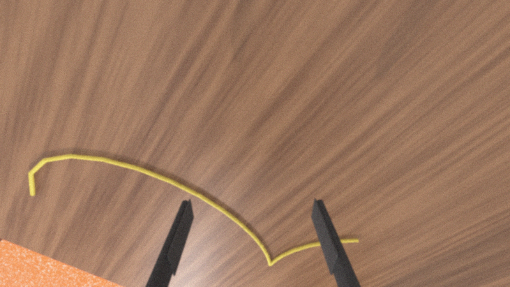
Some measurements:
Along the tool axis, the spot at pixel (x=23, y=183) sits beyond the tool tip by 4.8 centimetres.
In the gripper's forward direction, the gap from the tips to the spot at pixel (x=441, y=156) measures 3.2 centimetres.
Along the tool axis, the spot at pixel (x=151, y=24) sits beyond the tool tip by 4.0 centimetres.
